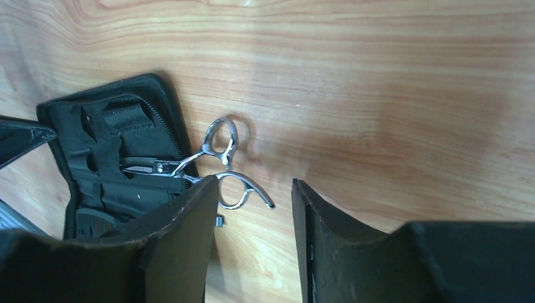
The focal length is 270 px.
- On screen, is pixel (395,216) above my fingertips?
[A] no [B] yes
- [A] no
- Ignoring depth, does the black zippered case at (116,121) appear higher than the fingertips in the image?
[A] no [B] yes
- [B] yes
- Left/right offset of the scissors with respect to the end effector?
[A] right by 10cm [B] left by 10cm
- [B] left by 10cm
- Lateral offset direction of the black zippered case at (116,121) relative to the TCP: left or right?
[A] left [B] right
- [A] left
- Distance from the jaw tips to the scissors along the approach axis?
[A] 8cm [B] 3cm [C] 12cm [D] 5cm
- [D] 5cm
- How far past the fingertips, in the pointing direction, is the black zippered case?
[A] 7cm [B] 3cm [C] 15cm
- [A] 7cm
